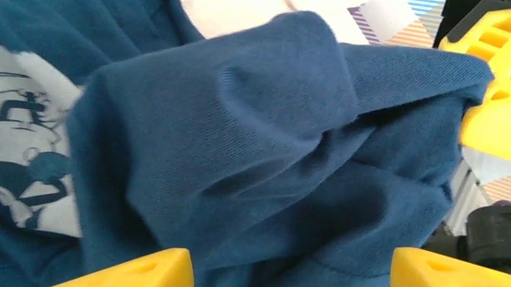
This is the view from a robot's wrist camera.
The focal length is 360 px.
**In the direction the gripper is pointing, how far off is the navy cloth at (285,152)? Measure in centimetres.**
2.0 cm

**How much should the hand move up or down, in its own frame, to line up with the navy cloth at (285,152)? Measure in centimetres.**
up 2.2 cm

